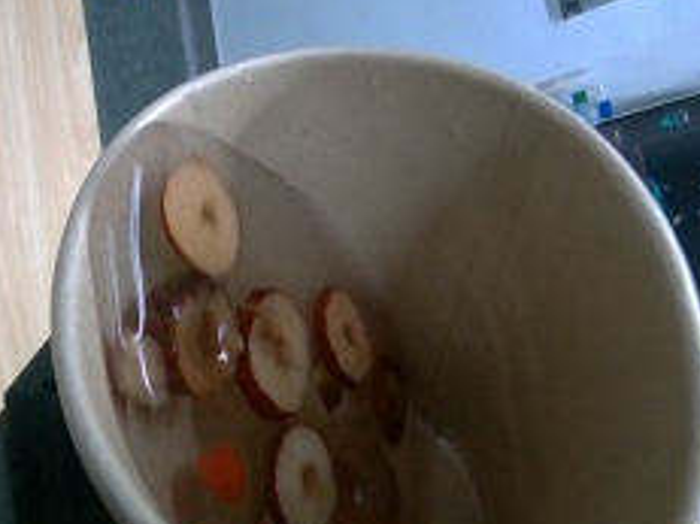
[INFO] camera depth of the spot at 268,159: 104mm
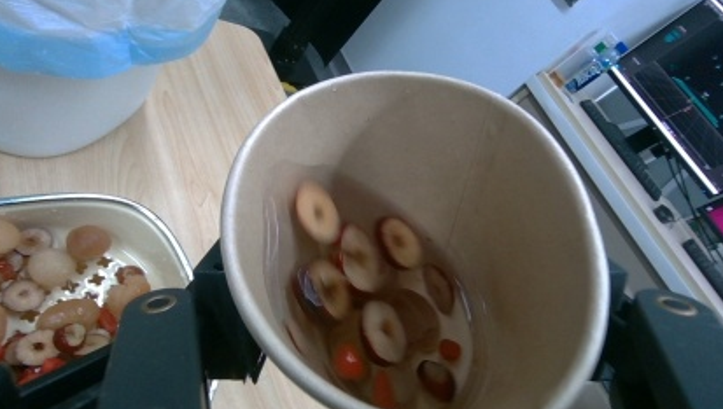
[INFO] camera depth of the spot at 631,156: 1356mm
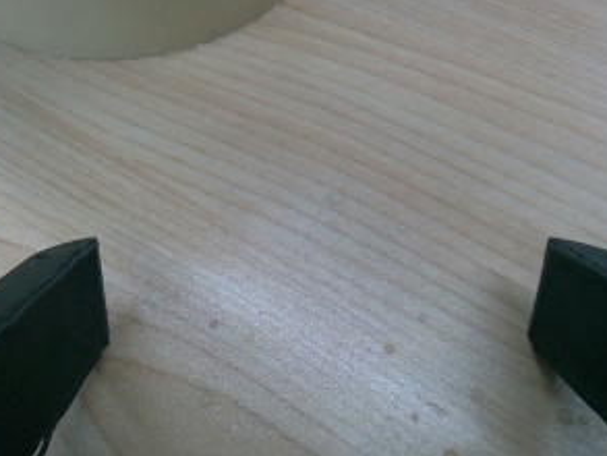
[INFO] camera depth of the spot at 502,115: 128mm
